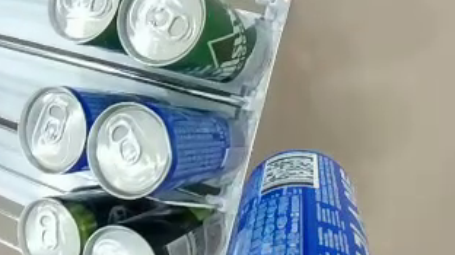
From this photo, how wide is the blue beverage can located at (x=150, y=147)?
4.8cm
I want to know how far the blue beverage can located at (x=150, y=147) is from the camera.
27.0cm
